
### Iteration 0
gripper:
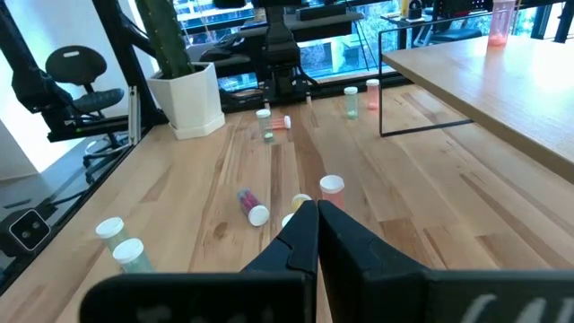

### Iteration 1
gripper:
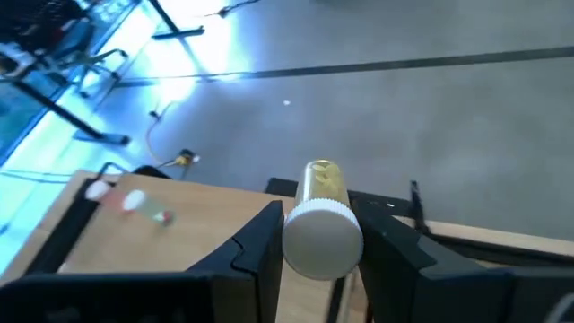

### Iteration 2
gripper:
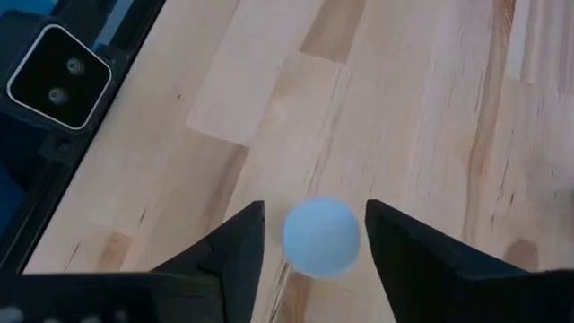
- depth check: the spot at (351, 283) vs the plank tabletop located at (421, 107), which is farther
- The plank tabletop located at (421, 107) is the more distant one.
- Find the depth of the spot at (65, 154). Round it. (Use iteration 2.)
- Looks like 17 cm.
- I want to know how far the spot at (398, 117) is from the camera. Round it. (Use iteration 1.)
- Its depth is about 151 cm.
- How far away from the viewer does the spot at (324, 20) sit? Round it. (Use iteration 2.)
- That's 19 cm.
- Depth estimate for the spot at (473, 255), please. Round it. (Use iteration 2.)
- I'd say 6 cm.
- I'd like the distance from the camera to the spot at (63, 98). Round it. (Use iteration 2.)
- 15 cm, roughly.
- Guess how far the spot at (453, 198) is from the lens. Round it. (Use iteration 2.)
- That's 16 cm.
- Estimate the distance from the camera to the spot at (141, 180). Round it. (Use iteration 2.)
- The spot at (141, 180) sits about 17 cm away.
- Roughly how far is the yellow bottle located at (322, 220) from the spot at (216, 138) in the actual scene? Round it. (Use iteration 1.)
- About 192 cm.
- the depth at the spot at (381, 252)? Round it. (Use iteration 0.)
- 7 cm.
